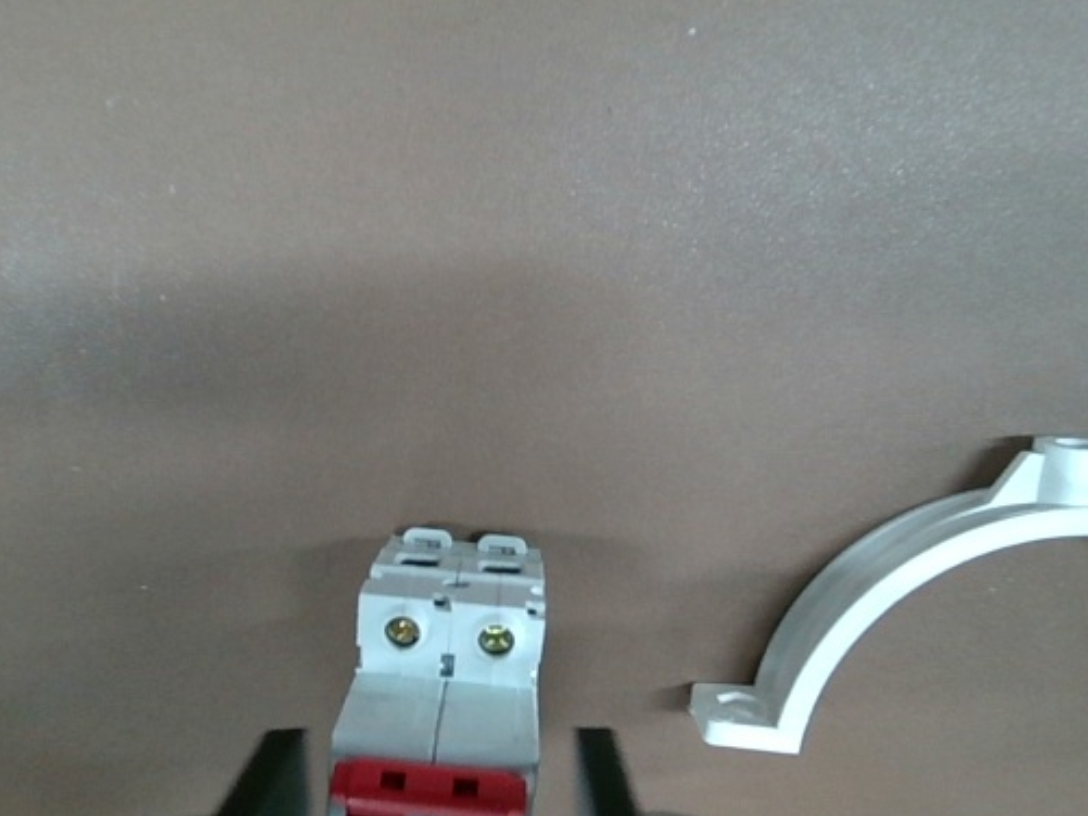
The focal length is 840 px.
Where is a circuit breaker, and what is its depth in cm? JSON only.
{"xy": [437, 747], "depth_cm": 14.4}
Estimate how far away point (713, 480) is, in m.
0.193
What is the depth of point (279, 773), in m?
0.141
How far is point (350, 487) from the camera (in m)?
0.197
